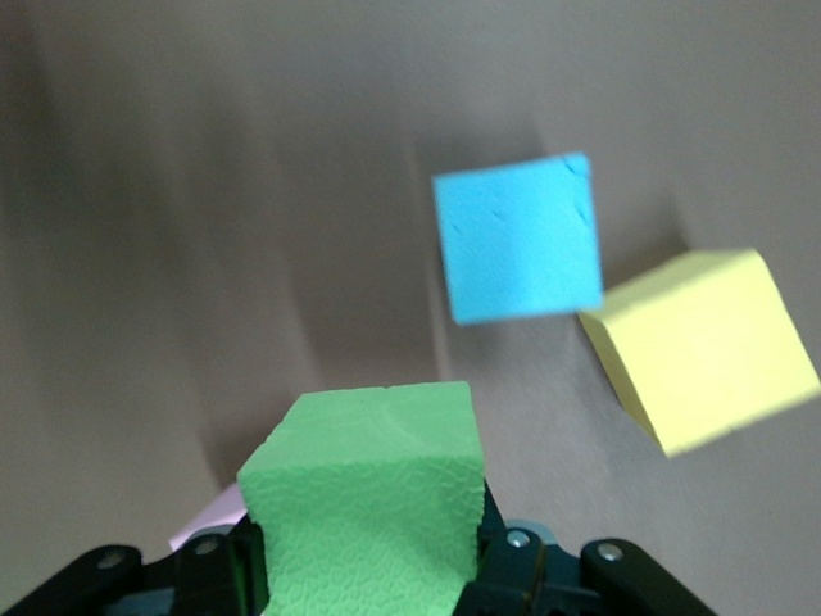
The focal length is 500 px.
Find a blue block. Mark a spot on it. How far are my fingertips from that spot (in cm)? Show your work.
Where the fingertips would meet: at (380, 490), depth ≈ 16.4 cm
Blue block: at (517, 223), depth ≈ 19.4 cm
Forward = object depth − fingertip depth = 19.4 − 16.4 = 3.0 cm
Right of the fingertips ≈ 5.2 cm
Down from the fingertips ≈ -9.3 cm
Straight-line distance = √(forward² + right² + down²) = √(3.0² + 5.2² + (-9.3)²) = 11.1 cm
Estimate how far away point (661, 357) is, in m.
0.195
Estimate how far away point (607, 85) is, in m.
0.239
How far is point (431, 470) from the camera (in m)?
0.113
